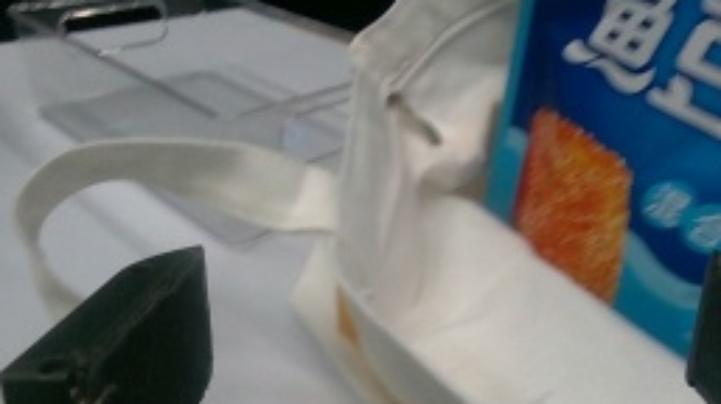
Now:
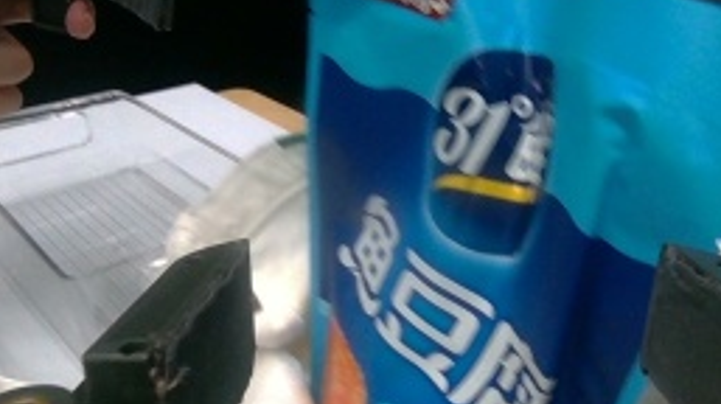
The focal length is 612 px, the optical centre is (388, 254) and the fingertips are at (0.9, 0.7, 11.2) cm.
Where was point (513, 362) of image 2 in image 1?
out of view
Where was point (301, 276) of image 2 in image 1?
[477, 112]
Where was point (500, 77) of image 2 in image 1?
out of view
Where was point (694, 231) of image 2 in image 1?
out of view
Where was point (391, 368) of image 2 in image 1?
[671, 142]
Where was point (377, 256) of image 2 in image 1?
[637, 30]
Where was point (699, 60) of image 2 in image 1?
out of view
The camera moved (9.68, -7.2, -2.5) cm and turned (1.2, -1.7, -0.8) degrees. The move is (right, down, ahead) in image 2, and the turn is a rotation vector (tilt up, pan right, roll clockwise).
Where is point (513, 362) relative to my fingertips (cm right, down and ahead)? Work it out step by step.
Same point in image 1: out of view, so can't triangulate
Depth: about 18.1 cm
Right of the camera = (x - centre x) * depth / focal length = (513 - 388) * 18.1 / 612 = 3.7 cm
Down from the camera = (y - centre y) * depth / focal length = (362 - 254) * 18.1 / 612 = 3.2 cm
Offset = (right, down, depth) - fingertips = (3.7, 3.2, 18.1) - (0.9, 0.7, 11.2) = (2.8, 2.5, 6.9) cm
Would the fingertips close on that exact spot? no
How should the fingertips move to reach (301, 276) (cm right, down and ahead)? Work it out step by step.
Same point in image 1: (477, 112)
Lens distortion: small
Corrected for the turn = (477, 112) rotated by (-1.2, 1.7, 0.8) degrees = (497, 126)
Parallax in x = 497 - 301 = 196 px
Pixels from centre = 497 - 388 = 109 px
Depth = (focal length * move right - pixels from centre * move ahead) / parallax = (612 * 9.68 - 109 * (-2.5)) / 196 = (5924.16 - (-272.5)) / 196 = 6196.66 / 196 = 31.6 cm
Right of the camera = (x - centre x) * depth / focal length = (301 - 388) * 31.6 / 612 = -4.5 cm
Down from the camera = (y - centre y) * depth / focal length = (276 - 254) * 31.6 / 612 = 1.1 cm
Offset = (right, down, depth) - fingertips = (-4.5, 1.1, 31.6) - (0.9, 0.7, 11.2) = (-5.4, 0.4, 20.4) cm
Would the fingertips close on that exact spot? no
